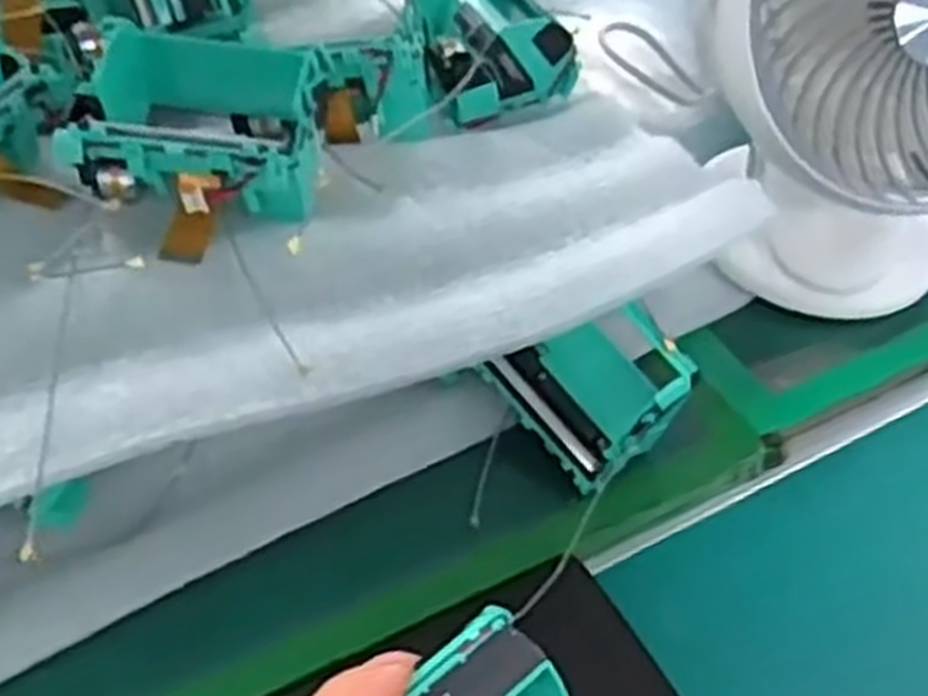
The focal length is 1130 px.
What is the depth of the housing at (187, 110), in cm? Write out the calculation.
Edge pixels: (56, 131), (320, 171)
Real size: about 8.5 cm
Size in pixels = sqrt((320 - 56)^2 + (171 - 131)^2) = 267 px
Depth = focal length * real size / size in pixels = 1130 * 8.5 / 267 = 36.0 cm
